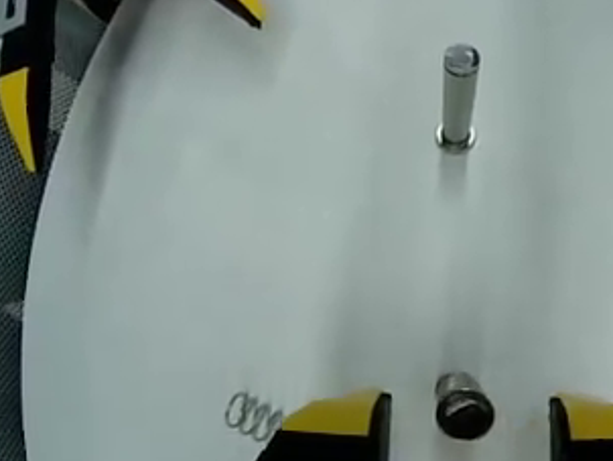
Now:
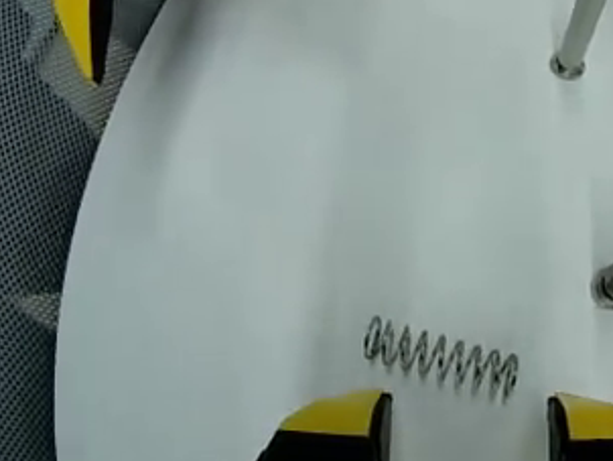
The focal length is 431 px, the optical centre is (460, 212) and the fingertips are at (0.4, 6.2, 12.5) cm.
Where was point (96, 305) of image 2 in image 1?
[57, 323]
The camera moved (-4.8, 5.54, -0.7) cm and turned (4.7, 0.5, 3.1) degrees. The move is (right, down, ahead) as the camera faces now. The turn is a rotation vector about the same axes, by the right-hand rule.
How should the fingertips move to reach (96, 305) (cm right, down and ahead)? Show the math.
Match in image 1: (57, 323)
Lens distortion: too large to triangulate
Depth by eye: about 14.2 cm
Right of the camera: about -16.7 cm
Down from the camera: about 4.3 cm
From the fingertips = (right, down, depth) - fingertips = (-16.7, 4.3, 14.2) - (0.4, 6.2, 12.5) = (-17.1, -1.9, 1.7) cm
Would closing now pinch that exact spot? no
